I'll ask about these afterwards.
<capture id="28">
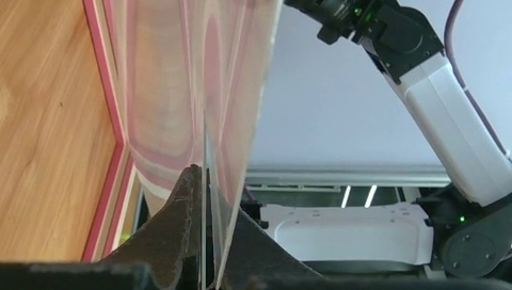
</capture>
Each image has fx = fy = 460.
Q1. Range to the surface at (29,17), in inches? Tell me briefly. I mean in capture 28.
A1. Its depth is about 10.0 inches.

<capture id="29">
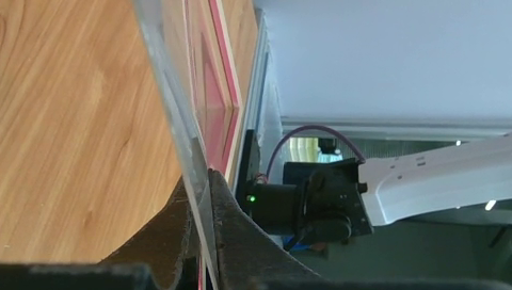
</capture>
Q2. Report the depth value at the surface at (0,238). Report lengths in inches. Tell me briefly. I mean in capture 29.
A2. Maybe 6.4 inches.

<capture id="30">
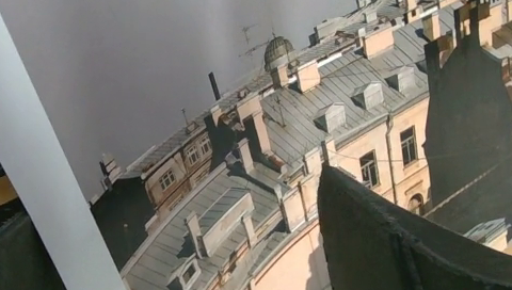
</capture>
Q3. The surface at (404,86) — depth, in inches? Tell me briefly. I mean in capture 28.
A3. Close to 18.7 inches.

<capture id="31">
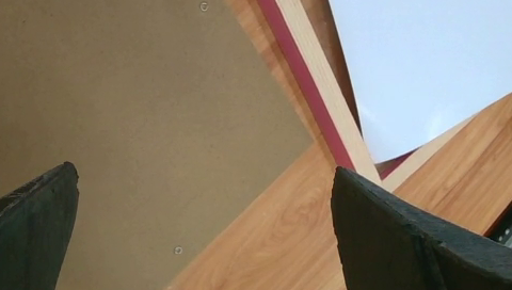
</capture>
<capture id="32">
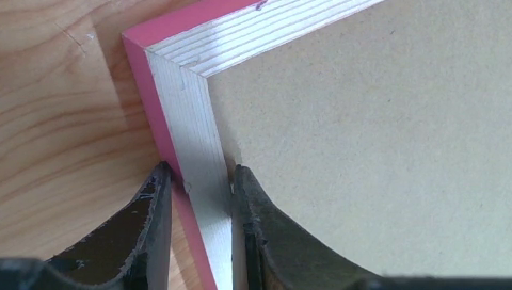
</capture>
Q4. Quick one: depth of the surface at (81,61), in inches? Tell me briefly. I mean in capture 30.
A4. Around 5.2 inches.

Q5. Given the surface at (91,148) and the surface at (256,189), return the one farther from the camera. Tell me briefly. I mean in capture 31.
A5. My answer is the surface at (256,189).

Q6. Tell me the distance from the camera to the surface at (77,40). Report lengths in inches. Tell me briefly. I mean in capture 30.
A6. 5.1 inches or so.

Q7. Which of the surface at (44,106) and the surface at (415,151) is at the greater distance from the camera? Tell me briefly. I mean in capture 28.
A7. The surface at (415,151) is deeper.

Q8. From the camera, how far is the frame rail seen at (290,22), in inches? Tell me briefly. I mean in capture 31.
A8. Roughly 10.5 inches.

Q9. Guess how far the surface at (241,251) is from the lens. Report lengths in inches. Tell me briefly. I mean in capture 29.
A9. About 3.3 inches from the camera.

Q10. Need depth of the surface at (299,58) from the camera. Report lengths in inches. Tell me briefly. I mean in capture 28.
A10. Around 30.0 inches.

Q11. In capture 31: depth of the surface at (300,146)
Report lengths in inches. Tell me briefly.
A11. Depth: 12.2 inches.

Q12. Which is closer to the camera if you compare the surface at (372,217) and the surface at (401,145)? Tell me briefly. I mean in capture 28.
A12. I'd say the surface at (372,217).

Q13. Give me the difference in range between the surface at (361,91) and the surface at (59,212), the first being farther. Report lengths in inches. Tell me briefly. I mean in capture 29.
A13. It's 25.8 inches farther away.

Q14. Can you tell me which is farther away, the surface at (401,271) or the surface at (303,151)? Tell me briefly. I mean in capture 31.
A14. Farther: the surface at (303,151)

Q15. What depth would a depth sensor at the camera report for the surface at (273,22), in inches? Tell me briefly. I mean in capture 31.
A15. Around 10.8 inches.

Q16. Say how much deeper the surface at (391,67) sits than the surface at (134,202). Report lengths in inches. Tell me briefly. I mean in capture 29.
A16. The surface at (391,67) is farther by 20.6 inches.

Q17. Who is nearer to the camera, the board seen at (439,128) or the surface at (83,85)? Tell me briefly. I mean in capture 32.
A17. Should be the surface at (83,85).

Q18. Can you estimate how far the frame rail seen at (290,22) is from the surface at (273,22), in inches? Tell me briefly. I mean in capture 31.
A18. It comes to 0.4 inches.

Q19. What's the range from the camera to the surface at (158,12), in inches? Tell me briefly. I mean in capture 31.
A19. Looks like 9.5 inches.

